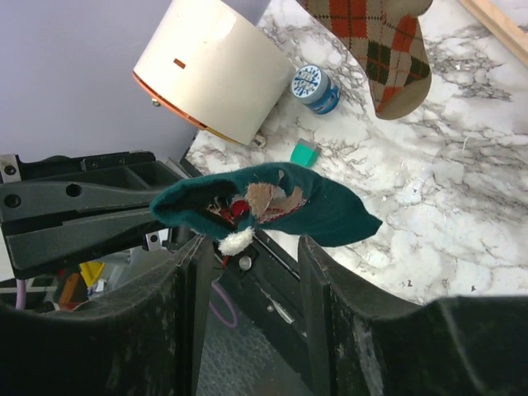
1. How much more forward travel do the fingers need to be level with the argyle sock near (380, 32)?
Close to 21 centimetres.
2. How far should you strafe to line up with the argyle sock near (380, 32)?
11 centimetres right, approximately.
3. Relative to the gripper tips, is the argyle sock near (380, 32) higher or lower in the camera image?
The argyle sock near (380, 32) is higher in the camera image.
